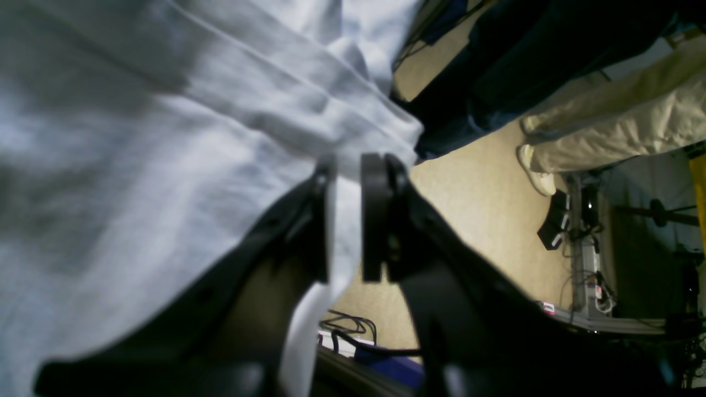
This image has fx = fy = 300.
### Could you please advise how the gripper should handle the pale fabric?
Pinch it gently, avoid snagging.

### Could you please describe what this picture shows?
A dark two-fingered gripper is held over a pale piece of fabric, with people's legs, cables and equipment visible in the background.

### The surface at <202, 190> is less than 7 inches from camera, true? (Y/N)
Y.

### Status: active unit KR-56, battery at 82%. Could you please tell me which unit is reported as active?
The active unit is KR-56.

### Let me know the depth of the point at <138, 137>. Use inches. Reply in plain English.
Maybe 5.0 inches.

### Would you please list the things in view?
There is a pale cloth, dark gripper fingers, cables, some equipment on the floor, and the legs of people in dark and beige trousers.

